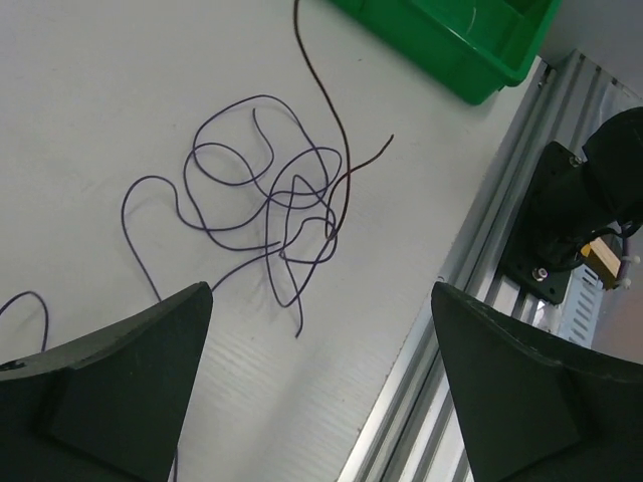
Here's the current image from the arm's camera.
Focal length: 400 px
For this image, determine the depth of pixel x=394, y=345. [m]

0.317

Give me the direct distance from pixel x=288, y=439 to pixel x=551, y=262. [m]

0.294

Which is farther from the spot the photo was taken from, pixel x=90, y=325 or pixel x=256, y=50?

pixel x=256, y=50

